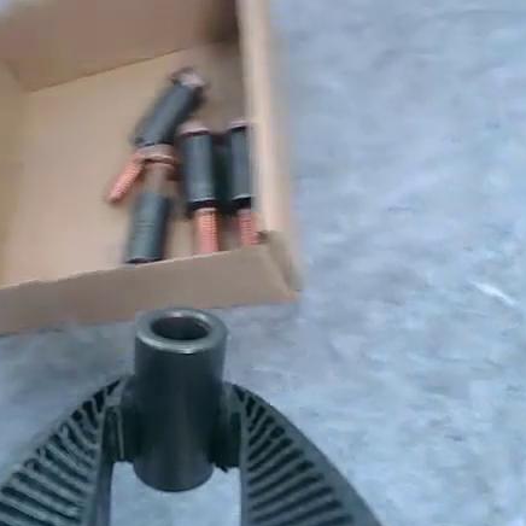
In real life, the black sleeve is about 4.0cm long.
The black sleeve has a depth from the camera of 10.8cm.
Edge to edge, the black sleeve spans 1.9cm.
